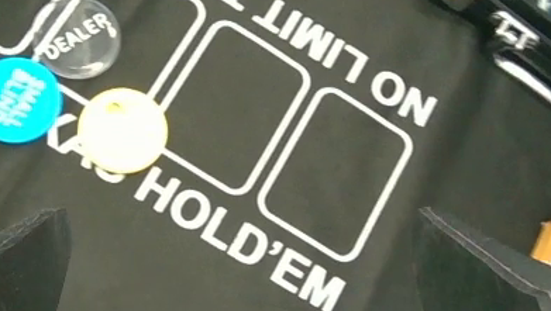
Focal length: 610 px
The range from the camera to the point at <126, 45> is 36.6 cm.
The photo places the point at <141, 49> at a depth of 36.8 cm.
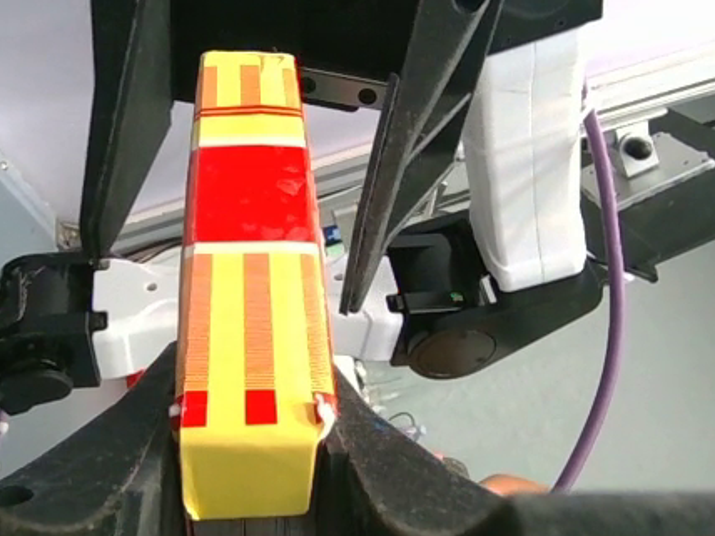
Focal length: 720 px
The range from the camera to the point at <702, 318> is 268.7 cm.
The photo places the point at <714, 84> at a depth of 82.7 cm.
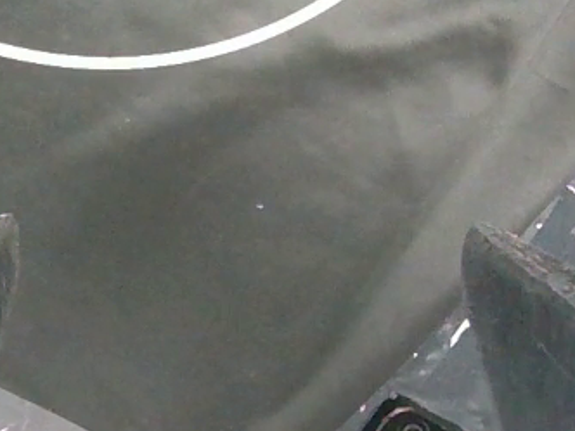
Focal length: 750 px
The range from the camera to the point at <194, 134> is 27.8 cm.
The photo places the point at <277, 206> at a depth of 29.3 cm.
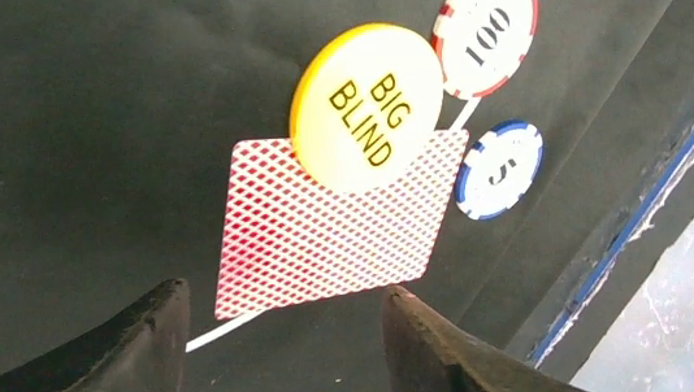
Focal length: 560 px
The range from the camera to the point at <68, 274> is 14.3 cm.
The photo places the point at <307, 181> at a depth of 17.1 cm.
